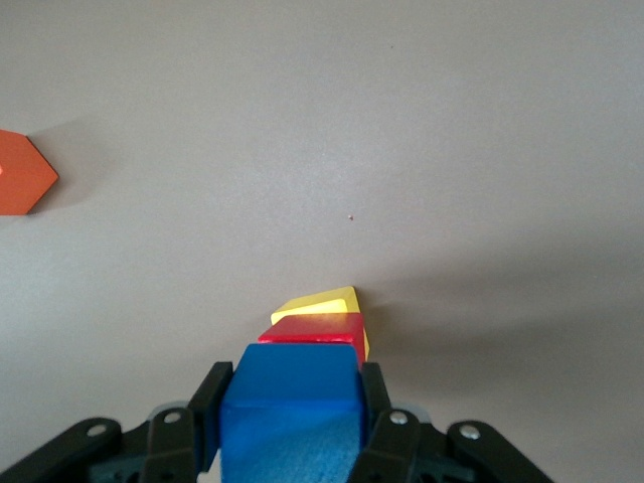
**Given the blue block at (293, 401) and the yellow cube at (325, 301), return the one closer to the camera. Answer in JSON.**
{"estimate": "blue block"}

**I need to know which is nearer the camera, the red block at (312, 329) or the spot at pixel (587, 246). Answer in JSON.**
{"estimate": "red block at (312, 329)"}

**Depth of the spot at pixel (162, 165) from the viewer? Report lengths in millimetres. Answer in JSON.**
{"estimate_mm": 303}

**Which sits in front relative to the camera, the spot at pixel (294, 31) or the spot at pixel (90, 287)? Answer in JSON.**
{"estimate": "spot at pixel (294, 31)"}

